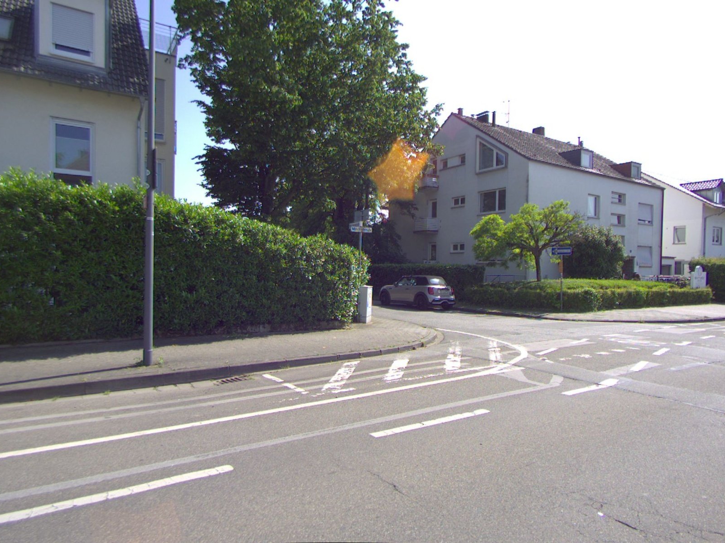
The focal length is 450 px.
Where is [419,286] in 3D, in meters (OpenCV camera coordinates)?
(2.40, 0.62, 19.05)

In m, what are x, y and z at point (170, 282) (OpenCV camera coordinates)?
(-3.84, 0.21, 8.71)

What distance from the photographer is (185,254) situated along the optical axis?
33.6 ft

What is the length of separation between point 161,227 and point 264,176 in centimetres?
1165

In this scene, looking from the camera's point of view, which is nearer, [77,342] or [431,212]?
[77,342]

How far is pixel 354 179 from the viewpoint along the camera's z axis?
49.6ft

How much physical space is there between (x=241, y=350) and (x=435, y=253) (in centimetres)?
2455

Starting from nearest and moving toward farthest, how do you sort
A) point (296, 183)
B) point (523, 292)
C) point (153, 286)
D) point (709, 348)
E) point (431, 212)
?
point (153, 286) < point (709, 348) < point (523, 292) < point (296, 183) < point (431, 212)

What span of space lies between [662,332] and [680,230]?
33.9 meters

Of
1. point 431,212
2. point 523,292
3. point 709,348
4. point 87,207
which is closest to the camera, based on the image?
point 87,207

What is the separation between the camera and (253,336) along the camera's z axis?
30.3ft

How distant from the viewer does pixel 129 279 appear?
8.22 meters

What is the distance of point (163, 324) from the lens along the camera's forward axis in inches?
347

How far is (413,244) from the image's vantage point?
33.2m

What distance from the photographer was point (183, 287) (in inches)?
353

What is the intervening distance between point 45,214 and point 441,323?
989 centimetres

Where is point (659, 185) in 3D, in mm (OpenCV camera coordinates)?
(25907, -7201, 40461)

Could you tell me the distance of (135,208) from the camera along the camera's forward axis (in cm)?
821

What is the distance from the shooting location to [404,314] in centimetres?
1591

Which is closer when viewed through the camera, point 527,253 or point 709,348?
point 709,348

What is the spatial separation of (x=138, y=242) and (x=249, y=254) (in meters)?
2.26

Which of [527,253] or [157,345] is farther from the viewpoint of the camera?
[527,253]

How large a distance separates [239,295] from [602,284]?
52.0ft
